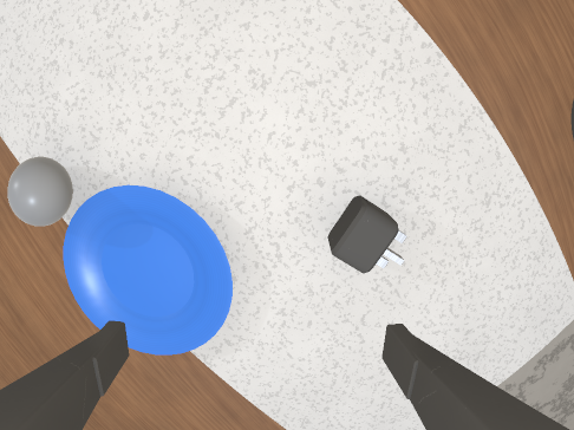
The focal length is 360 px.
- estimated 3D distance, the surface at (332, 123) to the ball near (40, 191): 8 inches.
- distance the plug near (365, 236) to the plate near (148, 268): 6 inches.
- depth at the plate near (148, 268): 10 inches.
